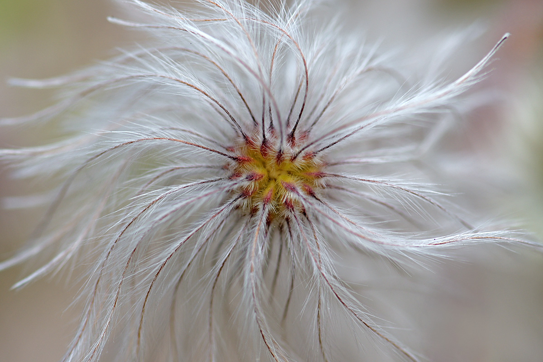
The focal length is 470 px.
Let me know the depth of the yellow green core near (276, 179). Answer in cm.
4.4

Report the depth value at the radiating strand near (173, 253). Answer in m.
0.044

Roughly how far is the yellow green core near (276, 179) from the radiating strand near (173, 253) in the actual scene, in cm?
1.2

